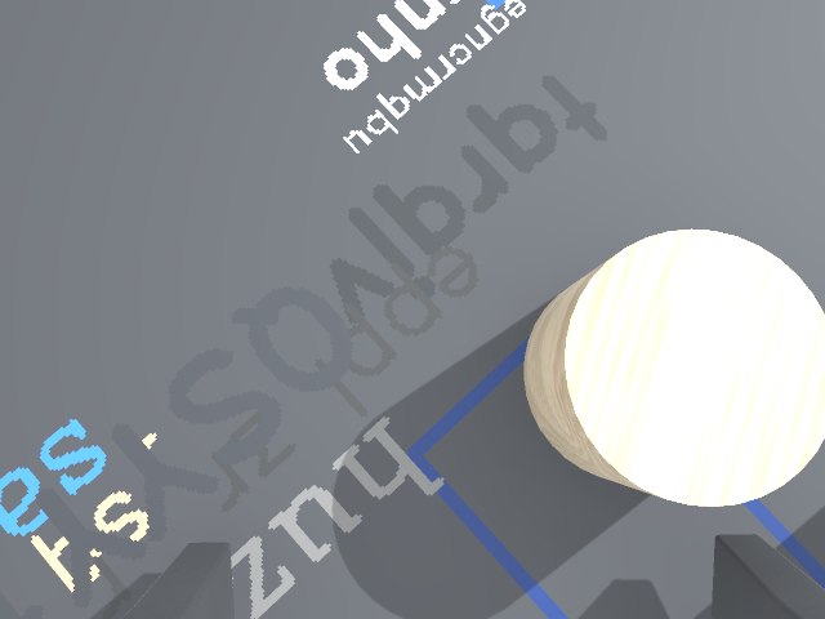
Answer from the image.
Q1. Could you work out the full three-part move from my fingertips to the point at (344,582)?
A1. Left by 3.0 cm, down by 0.6 cm, forward by 0.9 cm

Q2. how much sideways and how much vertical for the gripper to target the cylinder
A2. Right by 3.9 cm, up by 5.2 cm

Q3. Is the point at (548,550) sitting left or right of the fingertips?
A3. Right

